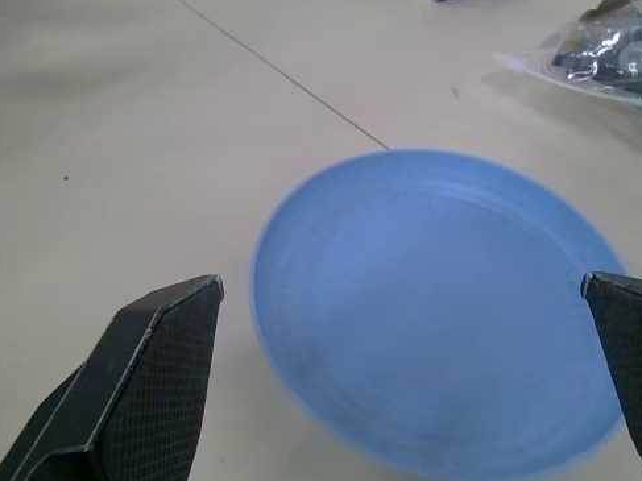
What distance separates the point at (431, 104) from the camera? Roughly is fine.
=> 0.42 m
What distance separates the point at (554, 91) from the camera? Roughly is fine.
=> 0.45 m
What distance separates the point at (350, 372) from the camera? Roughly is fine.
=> 0.24 m
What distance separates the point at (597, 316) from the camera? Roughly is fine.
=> 0.10 m
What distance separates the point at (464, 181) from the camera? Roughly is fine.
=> 0.33 m
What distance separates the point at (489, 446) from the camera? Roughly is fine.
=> 0.22 m
